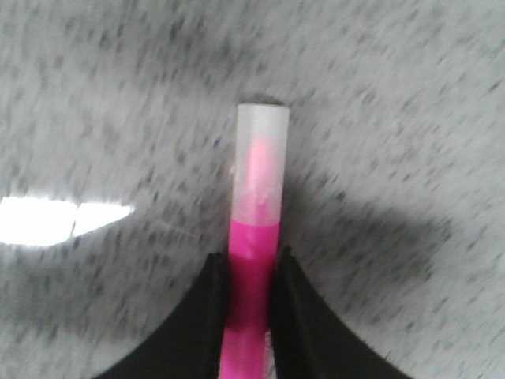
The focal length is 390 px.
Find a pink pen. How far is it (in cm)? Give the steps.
Pixel: (262, 122)
Edge pixels: (229, 240), (277, 243)
Size in pixels = √((277 − 229)² + (243 − 240)²) = 48 px
Actual size ≈ 1.4 cm
Distance = focal length × actual size ÷ size in pixels = 390 × 1.4 ÷ 48 = 11.4 cm
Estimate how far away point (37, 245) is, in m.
0.116
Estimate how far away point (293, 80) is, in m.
0.123
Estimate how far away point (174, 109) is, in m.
0.118
